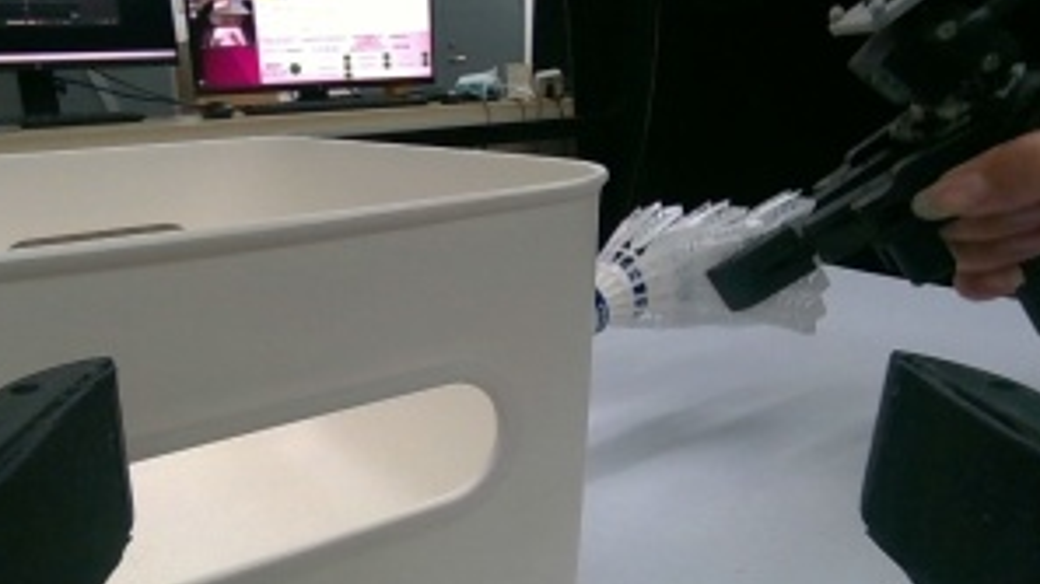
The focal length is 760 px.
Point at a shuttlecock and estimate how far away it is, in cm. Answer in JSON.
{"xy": [667, 243], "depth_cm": 34.0}
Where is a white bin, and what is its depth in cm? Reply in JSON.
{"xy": [344, 333], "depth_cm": 13.7}
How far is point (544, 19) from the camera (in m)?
2.336
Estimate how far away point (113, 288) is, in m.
0.115
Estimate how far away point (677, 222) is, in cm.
34.7
